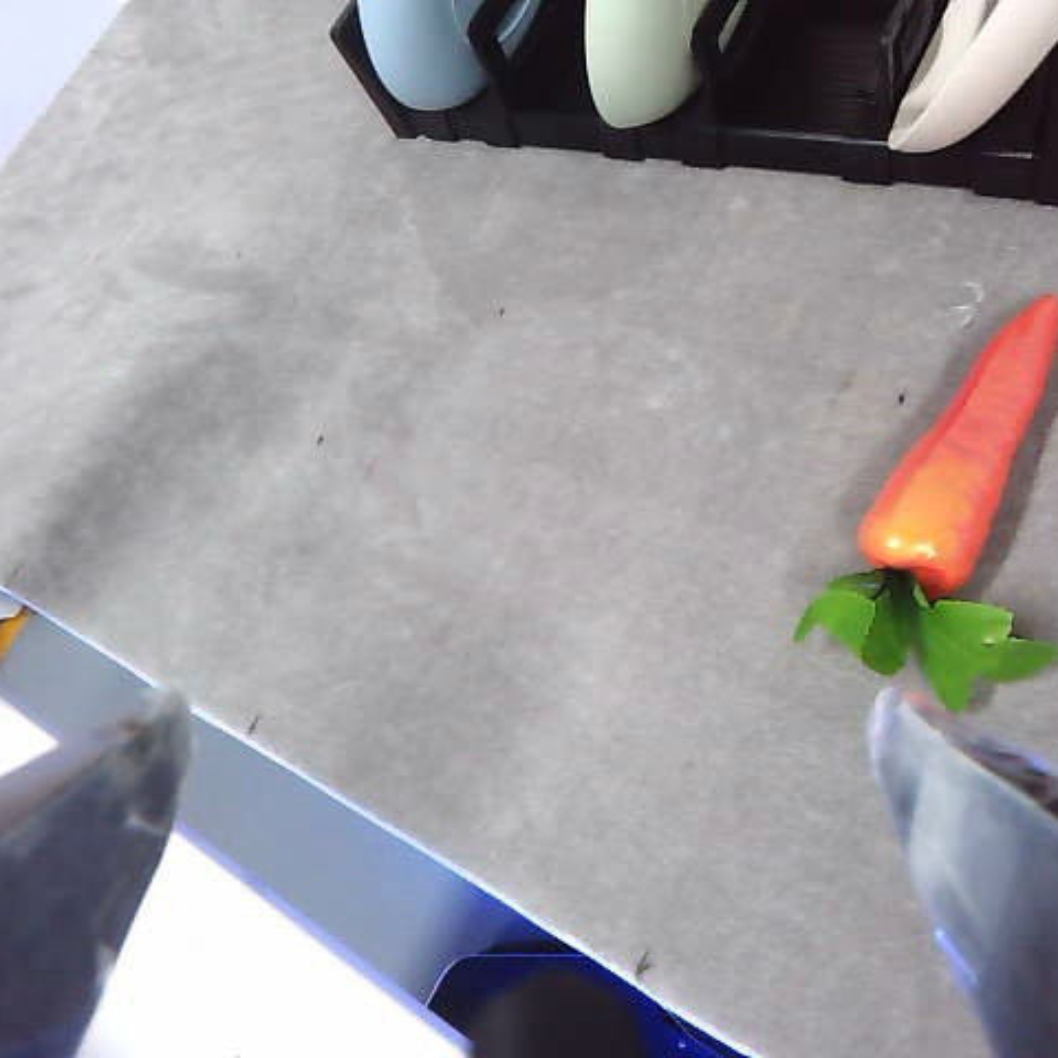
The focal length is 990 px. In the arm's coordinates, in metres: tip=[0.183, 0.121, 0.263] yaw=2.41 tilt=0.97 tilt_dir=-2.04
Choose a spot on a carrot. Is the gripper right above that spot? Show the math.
Carrot: pixel (926, 527)
Spot straight below the gripper: (798, 972)
Error right in the image: about 0.070 m
Error up in the image: about 0.138 m
Image right, in the arm's axes = (cos(yaw), sin(yaw)) = (cos(2.41), sin(2.41)) = (-0.744, 0.668)
Image up, in the arm's axes = (-sin(yaw), cos(yaw)) = (-0.668, -0.744)
Move = error right * image right + error up * image up = 0.070 * (-0.744, 0.668) + 0.138 * (-0.668, -0.744) = (-0.144, -0.056) m
New position = tip + move = (0.183, 0.121) + (-0.144, -0.056) = (0.039, 0.065) m
Distance to move = sqrt((-0.144)^2 + (-0.056)^2) = 0.155 m
Lined up (within 0.02 m)? 0.155 >= 0.02, so no
